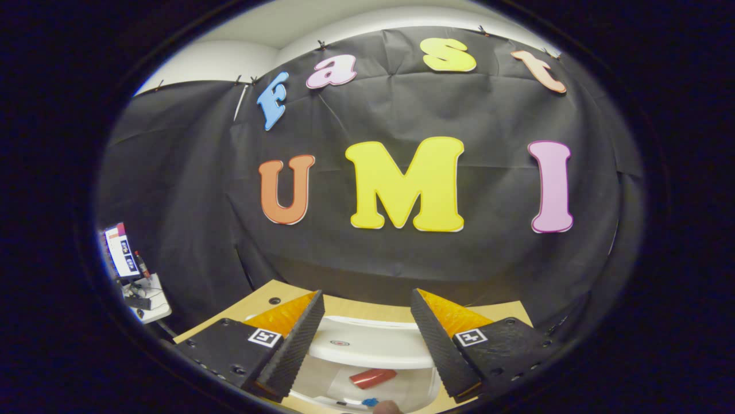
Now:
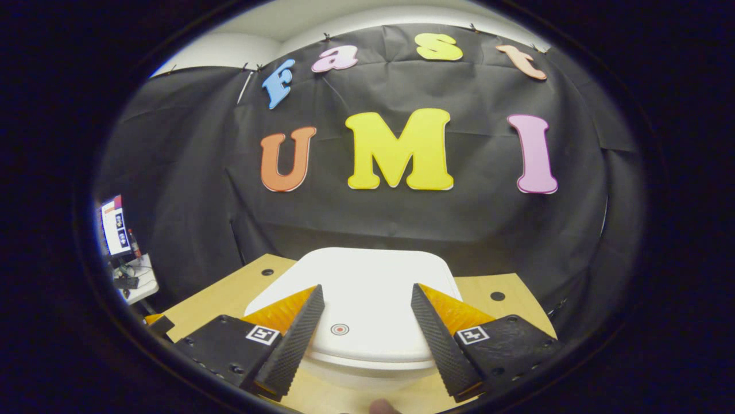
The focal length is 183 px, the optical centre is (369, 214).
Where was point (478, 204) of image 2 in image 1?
[487, 247]
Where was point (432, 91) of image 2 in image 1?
[442, 112]
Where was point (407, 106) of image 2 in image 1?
[414, 133]
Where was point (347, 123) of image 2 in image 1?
[347, 154]
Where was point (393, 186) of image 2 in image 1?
[399, 226]
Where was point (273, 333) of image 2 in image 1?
on the gripper
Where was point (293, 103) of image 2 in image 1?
[289, 125]
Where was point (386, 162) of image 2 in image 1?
[391, 201]
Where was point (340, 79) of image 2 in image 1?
[338, 98]
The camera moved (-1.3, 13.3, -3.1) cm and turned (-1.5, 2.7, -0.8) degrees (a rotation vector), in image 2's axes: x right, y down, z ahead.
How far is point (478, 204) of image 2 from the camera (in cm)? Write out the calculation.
In image 1: (487, 247)
Lens distortion: too large to triangulate
Depth by eye ≈ 49.0 cm
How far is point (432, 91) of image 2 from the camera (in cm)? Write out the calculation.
In image 1: (442, 112)
Lens distortion: too large to triangulate
Depth by eye ≈ 45.6 cm
